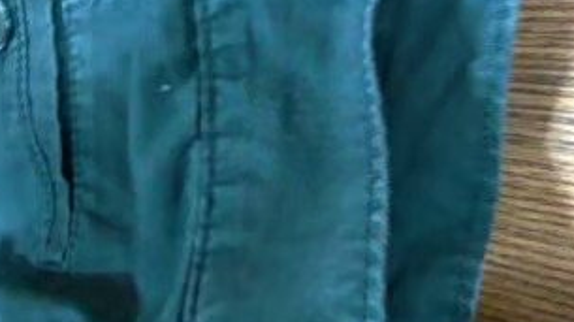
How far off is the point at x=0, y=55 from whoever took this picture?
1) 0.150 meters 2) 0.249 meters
1
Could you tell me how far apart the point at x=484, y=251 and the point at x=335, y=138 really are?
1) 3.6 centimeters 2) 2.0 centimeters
1
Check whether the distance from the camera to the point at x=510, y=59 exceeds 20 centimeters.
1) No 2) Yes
1
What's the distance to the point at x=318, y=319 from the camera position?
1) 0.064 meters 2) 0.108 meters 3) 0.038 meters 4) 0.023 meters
2
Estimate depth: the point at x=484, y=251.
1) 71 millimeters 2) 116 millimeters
2
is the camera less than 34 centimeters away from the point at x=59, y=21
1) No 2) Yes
2
